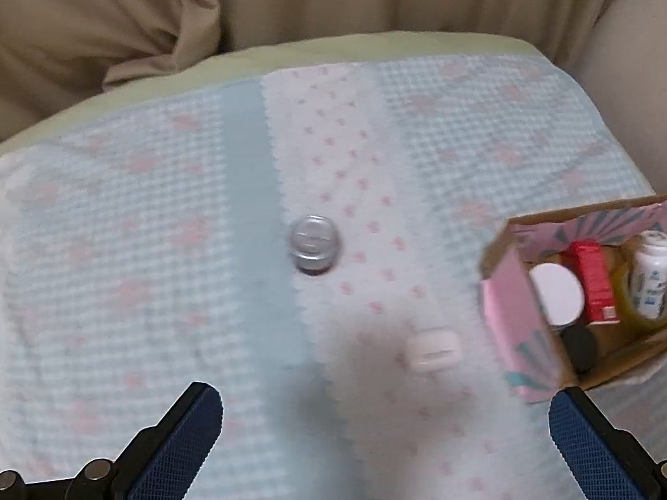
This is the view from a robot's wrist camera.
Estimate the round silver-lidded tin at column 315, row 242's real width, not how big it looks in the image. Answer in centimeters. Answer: A gripper closing on the round silver-lidded tin at column 315, row 242 needs an opening of about 5.2 cm.
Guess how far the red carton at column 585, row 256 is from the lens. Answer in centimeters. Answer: From where the picture was taken, the red carton at column 585, row 256 is about 41.0 cm away.
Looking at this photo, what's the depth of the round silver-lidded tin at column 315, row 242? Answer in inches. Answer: In camera coordinates, the round silver-lidded tin at column 315, row 242 has a depth of 15.4 in.
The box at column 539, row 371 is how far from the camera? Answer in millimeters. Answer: The box at column 539, row 371 appears at a camera distance of 338 mm.
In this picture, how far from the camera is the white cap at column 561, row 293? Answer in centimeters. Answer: The distance between the lens and the white cap at column 561, row 293 is 36.8 cm.
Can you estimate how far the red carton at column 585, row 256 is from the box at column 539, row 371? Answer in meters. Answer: A string stretched from the box at column 539, row 371 to the red carton at column 585, row 256 would measure 0.159 m.
